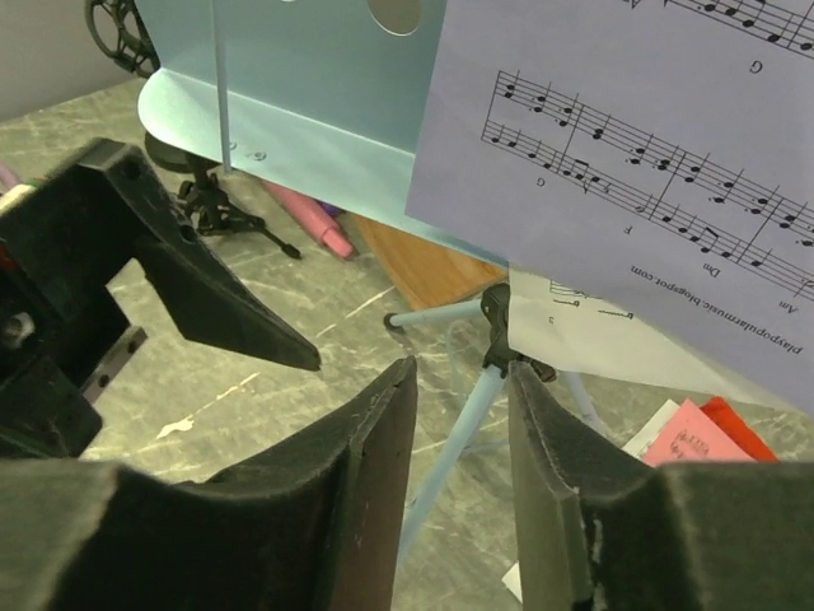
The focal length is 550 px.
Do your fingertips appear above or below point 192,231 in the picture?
The fingertips appear below point 192,231 in the picture.
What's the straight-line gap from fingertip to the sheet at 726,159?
Something like 91 mm.
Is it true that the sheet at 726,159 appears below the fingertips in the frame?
No.
